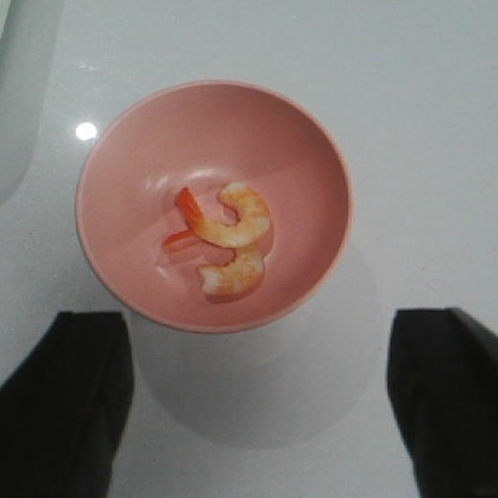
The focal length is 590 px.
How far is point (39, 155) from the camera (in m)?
0.364
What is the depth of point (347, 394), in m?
0.309
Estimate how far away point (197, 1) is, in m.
0.419
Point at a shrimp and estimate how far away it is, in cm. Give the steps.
Pixel: (230, 279)
Edges: (202, 288), (263, 259)
Apparent size = √((263 − 202)² + (288 − 259)²) = 68 px
True size ≈ 3.7 cm
Distance from the camera = focal length × true size ÷ apparent size = 590 × 3.7 ÷ 68 = 32.1 cm
